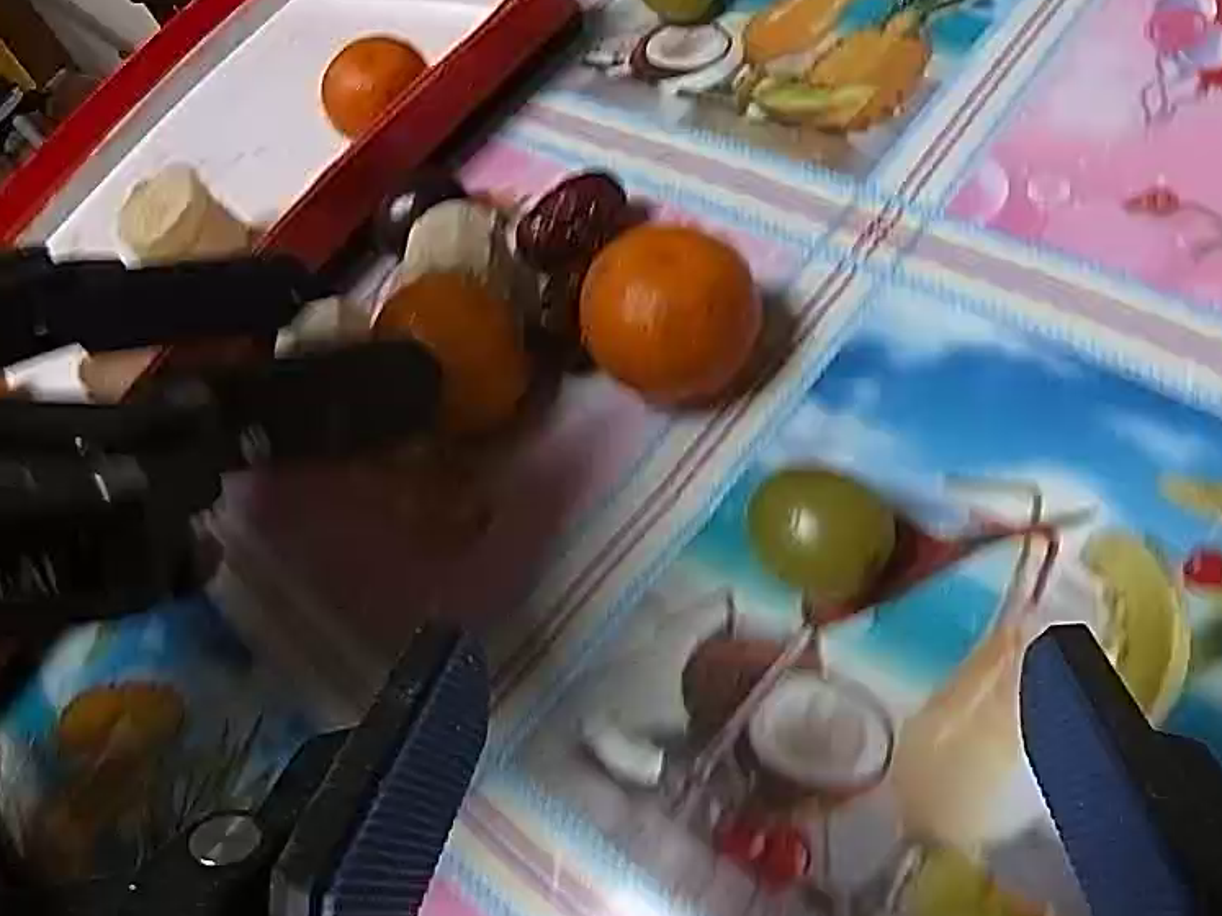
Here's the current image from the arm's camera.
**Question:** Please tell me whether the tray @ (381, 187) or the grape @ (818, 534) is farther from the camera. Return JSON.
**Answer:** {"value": "tray"}

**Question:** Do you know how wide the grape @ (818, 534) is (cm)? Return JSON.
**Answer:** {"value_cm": 2.7}

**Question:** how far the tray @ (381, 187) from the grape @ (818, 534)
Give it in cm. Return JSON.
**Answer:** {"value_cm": 17.6}

